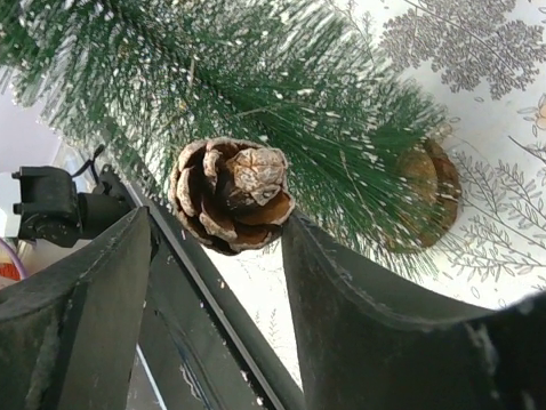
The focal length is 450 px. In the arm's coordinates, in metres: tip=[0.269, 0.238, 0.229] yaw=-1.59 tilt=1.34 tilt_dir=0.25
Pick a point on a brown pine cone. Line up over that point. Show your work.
Brown pine cone: pixel (230, 198)
Where the gripper would land: (472, 266)
Offset right in the image: about 0.020 m (as if seen from straight overhead; perspective puts the point's pixel left of the landing spot)
Offset up in the image: about 0.002 m
Image right, in the arm's axes = (cos(yaw), sin(yaw)) = (cos(-1.59), sin(-1.59)) = (-0.019, -1.000)
Image up, in the arm's axes = (-sin(yaw), cos(yaw)) = (1.000, -0.019)
Move = offset right * image right + offset up * image up = 0.020 * (-0.019, -1.000) + 0.002 * (1.000, -0.019) = (0.002, -0.020) m
New position = tip + move = (0.269, 0.238) + (0.002, -0.020) = (0.271, 0.218) m
Length of the move = sqrt(0.002^2 + (-0.020)^2) = 0.02010 m
Lined up before moving (within 0.02 m)? 0.02010 >= 0.02, so no
